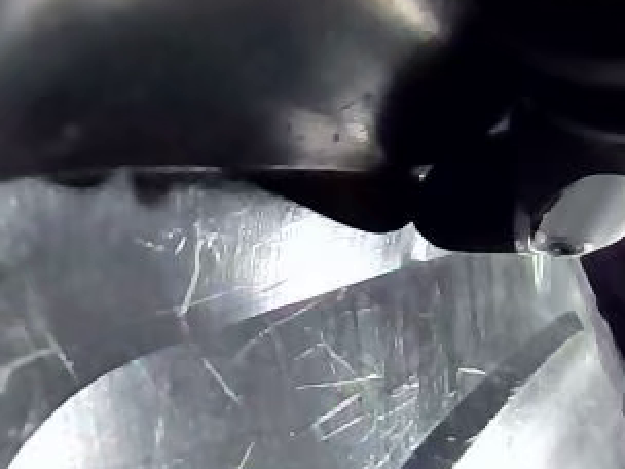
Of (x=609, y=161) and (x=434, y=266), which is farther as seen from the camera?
(x=434, y=266)

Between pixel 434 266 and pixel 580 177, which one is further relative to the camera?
pixel 434 266

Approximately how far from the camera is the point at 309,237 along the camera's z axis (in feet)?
0.338

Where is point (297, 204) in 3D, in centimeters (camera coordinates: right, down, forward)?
(-0.3, -0.5, 10.1)

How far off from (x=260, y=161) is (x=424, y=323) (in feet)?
0.157

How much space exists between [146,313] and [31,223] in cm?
1.9

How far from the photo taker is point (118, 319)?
0.083 metres

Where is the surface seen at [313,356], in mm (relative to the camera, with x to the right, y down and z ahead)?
(0, 20, 99)

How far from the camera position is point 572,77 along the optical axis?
62 millimetres

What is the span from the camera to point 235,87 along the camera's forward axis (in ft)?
0.275

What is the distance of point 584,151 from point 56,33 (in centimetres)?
6.3

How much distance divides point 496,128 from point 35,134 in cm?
6.3

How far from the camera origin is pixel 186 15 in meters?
0.074

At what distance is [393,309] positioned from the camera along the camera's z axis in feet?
0.374

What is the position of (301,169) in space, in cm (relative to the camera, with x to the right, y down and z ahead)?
(-0.2, -0.9, 9.4)

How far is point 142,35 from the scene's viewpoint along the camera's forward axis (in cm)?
7.4

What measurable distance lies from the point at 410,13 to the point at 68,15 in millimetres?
41

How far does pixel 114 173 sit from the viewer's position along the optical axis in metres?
0.084

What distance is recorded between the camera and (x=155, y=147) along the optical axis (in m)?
0.085

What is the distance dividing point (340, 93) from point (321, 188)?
0.015 m
